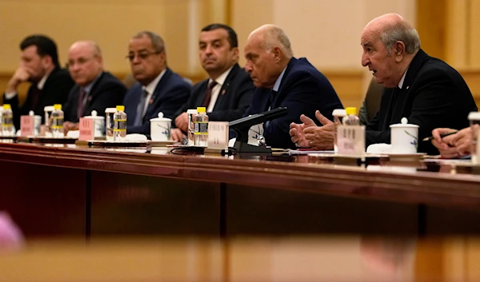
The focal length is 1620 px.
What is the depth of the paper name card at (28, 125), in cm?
1007.3
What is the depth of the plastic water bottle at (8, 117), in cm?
1082.7
